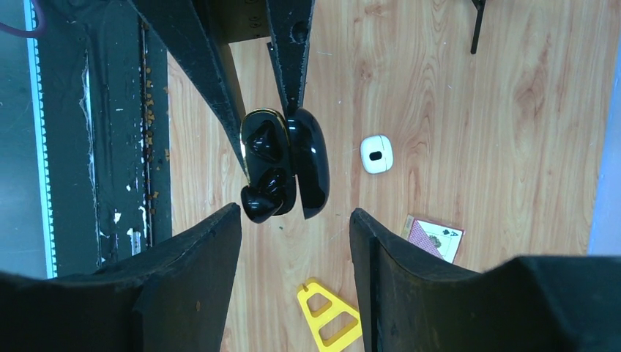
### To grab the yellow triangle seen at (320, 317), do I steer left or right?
right

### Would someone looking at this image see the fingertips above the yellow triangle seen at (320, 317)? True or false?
true

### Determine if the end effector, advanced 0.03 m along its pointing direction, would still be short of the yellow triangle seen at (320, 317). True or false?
true

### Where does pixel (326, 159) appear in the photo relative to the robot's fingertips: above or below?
above

